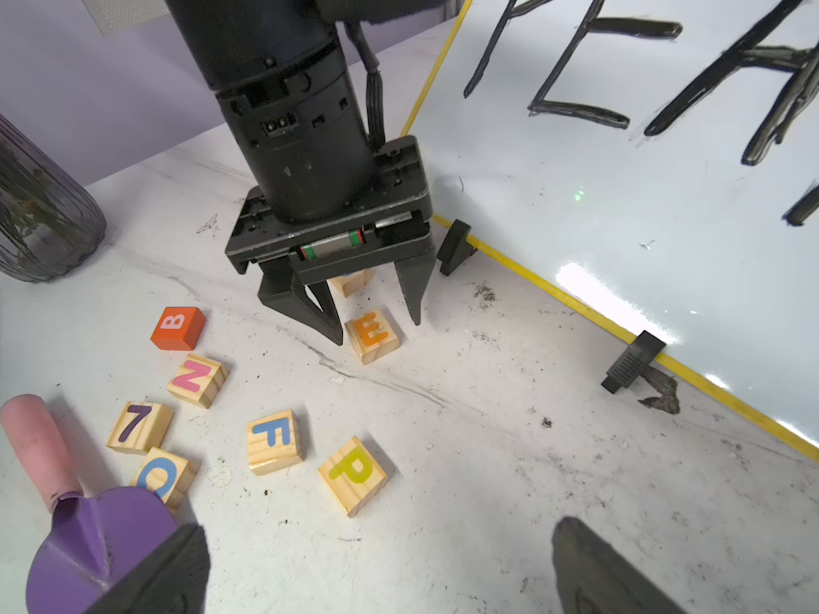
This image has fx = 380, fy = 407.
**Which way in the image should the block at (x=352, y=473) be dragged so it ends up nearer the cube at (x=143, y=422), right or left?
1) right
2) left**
2

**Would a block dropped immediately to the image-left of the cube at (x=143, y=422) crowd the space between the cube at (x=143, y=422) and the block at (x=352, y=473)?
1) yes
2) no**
2

